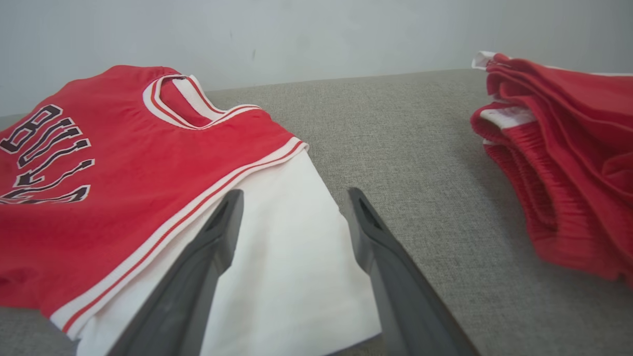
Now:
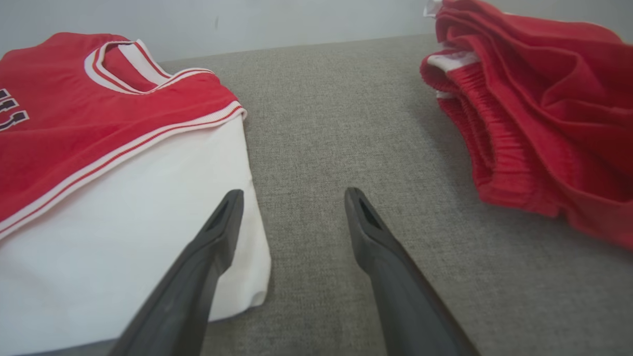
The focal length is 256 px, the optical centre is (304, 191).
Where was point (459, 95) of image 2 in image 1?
[510, 147]
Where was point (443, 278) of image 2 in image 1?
[505, 334]
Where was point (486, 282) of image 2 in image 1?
[547, 340]
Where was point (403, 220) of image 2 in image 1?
[461, 272]
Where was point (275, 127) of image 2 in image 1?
[326, 168]
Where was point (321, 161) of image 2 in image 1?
[374, 205]
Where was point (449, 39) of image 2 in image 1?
[502, 95]
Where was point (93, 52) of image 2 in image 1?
[150, 86]
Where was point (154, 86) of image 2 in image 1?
[208, 120]
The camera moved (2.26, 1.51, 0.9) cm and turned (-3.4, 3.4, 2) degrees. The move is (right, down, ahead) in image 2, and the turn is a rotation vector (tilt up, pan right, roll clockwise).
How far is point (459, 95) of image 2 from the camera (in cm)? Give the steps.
Match in image 1: (510, 147)
Lens distortion: small
Corrected for the turn = (510, 147) rotated by (3.4, -3.4, -2) degrees = (487, 127)
Parallax in y = 127 - 95 = 32 px
Pixels from centre = 127 - 191 = -64 px
Depth = (focal length * move down - pixels from centre * move ahead) / parallax = (256 * 1.51 - (-64) * 0.9) / 32 = (386.56 - (-57.6)) / 32 = 444.16 / 32 = 13.9 cm
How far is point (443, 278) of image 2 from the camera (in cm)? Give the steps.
Match in image 1: (505, 334)
Lens distortion: too large to triangulate
Estimated depth ~ 10.0 cm
